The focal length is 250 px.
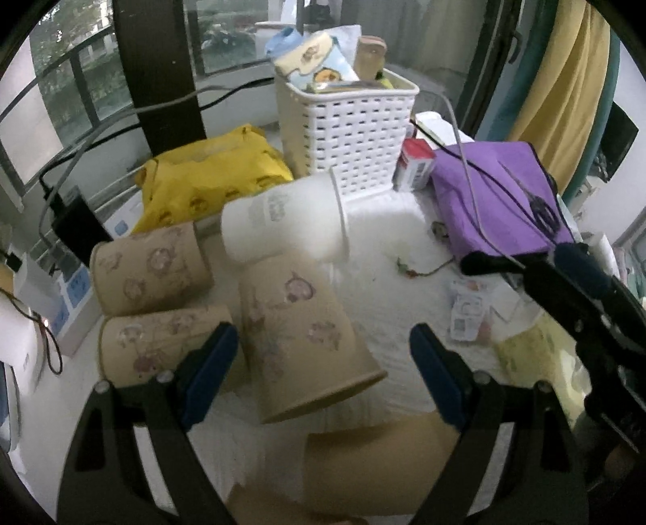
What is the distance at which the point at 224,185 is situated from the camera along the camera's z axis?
16.9cm

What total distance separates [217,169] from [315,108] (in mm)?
87

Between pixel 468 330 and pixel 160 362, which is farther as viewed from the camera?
pixel 468 330

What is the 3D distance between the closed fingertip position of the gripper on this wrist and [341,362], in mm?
32

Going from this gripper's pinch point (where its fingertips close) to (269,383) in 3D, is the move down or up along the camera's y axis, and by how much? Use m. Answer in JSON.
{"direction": "down", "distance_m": 0.019}

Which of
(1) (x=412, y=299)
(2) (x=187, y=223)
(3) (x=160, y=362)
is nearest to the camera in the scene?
(3) (x=160, y=362)

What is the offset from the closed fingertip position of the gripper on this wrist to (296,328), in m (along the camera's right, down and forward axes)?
(-0.011, -0.004, -0.019)

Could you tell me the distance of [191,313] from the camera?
0.409ft

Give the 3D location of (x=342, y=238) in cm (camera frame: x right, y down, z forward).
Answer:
(1.4, -1.5, 15.4)

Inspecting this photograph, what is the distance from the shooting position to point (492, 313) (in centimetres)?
17.5

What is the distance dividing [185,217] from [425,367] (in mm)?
183

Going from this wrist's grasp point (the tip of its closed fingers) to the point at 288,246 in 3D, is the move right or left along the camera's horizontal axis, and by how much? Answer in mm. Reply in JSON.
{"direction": "left", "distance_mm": 20}

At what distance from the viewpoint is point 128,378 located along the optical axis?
8.9 centimetres

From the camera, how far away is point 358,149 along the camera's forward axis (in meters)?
0.180

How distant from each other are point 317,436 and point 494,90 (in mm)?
965

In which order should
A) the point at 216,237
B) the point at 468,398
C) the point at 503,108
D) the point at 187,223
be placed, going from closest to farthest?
the point at 468,398 → the point at 187,223 → the point at 216,237 → the point at 503,108

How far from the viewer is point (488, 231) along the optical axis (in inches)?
7.62

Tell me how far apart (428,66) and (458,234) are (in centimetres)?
55.4

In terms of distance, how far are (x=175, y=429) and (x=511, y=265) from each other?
0.864ft

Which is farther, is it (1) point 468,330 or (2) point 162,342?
(1) point 468,330

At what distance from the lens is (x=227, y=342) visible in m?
0.100

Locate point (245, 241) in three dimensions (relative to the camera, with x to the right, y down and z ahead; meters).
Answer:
(-0.048, -0.013, 0.153)

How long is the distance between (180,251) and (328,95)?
137mm

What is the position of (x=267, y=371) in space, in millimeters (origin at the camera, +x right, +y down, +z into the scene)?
(-25, 50, 104)

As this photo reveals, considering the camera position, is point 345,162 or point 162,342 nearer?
point 162,342

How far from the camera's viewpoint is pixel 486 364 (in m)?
0.156

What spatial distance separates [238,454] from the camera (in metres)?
0.126
